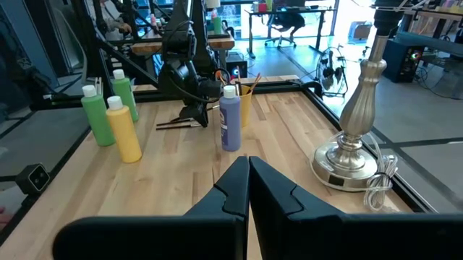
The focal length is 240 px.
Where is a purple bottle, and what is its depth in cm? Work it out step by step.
Pixel: (230, 107)
Opposite edges: (221, 119), (240, 118)
Size in the image = √((240 − 221)² + (119 − 118)²) = 19 px
Actual size ≈ 4.6 cm
Distance = focal length × actual size ÷ size in the image = 240 × 4.6 ÷ 19 = 58.1 cm
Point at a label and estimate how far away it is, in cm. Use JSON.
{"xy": [224, 128], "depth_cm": 56.8}
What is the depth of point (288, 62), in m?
3.746
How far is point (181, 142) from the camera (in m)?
0.639
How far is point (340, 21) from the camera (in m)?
4.171
